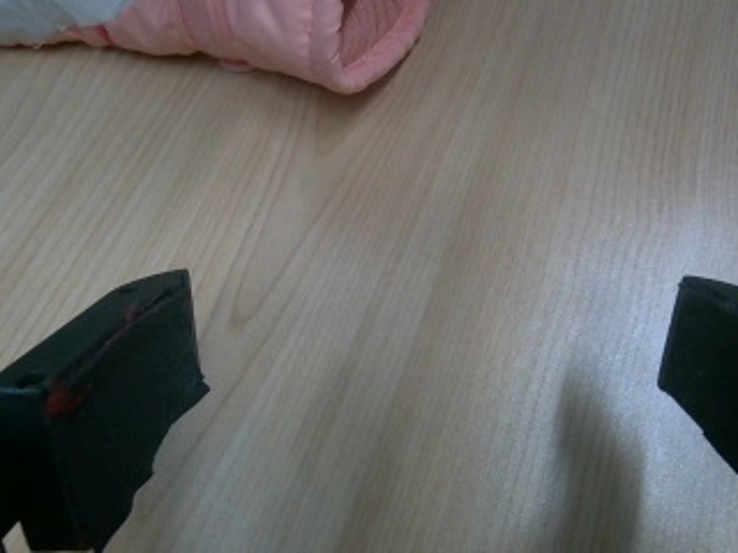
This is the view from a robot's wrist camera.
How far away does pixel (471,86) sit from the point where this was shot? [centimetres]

15.9 cm

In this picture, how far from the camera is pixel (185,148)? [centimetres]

16.5 cm

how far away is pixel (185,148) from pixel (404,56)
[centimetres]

7.9 cm

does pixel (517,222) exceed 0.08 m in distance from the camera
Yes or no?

yes

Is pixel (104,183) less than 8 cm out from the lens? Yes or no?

no

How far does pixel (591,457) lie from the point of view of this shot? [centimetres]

10.8 cm

